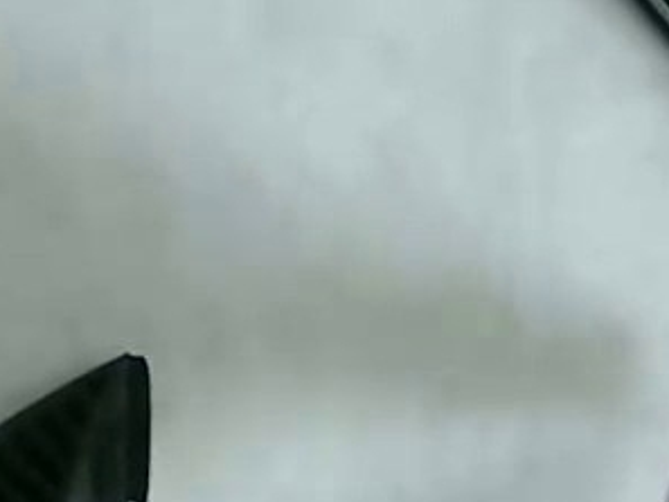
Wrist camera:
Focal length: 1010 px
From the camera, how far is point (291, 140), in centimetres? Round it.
12 centimetres
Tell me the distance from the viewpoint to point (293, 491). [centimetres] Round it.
13 centimetres
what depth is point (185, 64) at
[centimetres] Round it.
12 centimetres
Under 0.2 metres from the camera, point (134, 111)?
yep
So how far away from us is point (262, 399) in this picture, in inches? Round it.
5 inches
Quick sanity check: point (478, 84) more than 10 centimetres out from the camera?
yep
